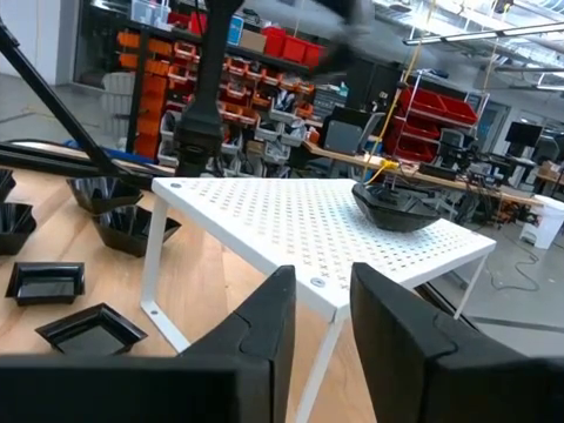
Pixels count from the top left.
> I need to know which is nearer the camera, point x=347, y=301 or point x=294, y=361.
Point x=347, y=301.
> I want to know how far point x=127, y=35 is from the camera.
244.8 centimeters.
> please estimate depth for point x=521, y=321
258.6 centimeters.
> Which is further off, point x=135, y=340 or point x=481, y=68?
Point x=481, y=68.
